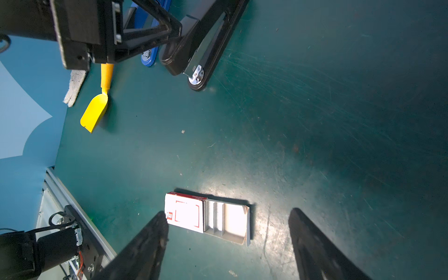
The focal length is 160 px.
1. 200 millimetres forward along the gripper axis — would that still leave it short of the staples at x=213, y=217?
no
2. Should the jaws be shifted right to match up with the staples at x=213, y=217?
no
